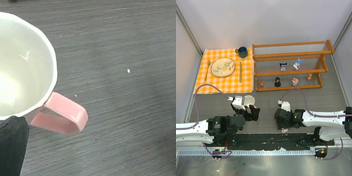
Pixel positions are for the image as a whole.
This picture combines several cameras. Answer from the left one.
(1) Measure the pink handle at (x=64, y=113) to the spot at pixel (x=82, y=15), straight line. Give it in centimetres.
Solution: 19.3
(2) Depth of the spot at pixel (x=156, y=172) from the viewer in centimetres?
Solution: 32.8
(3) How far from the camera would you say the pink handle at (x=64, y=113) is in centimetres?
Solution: 21.7
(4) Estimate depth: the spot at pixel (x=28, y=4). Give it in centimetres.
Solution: 35.5
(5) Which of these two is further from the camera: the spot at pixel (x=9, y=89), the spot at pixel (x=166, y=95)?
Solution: spot at pixel (x=166, y=95)
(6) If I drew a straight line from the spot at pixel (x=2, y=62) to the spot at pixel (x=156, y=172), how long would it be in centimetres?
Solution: 20.9
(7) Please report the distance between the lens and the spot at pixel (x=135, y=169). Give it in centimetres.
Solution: 32.2
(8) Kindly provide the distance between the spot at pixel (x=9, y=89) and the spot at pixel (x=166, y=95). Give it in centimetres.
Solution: 19.8
